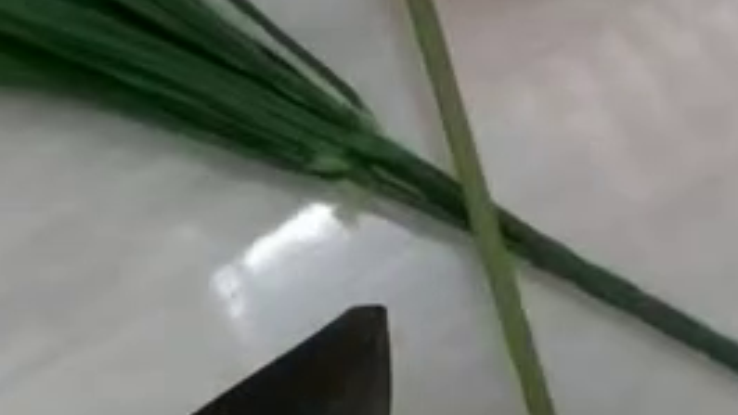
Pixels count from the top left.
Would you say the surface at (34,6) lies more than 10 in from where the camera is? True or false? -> False
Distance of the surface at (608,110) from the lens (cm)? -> 17.9
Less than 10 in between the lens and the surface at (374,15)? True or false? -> True
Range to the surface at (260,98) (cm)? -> 16.6
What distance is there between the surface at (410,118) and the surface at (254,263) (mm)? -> 41
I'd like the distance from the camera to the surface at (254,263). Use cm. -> 16.9
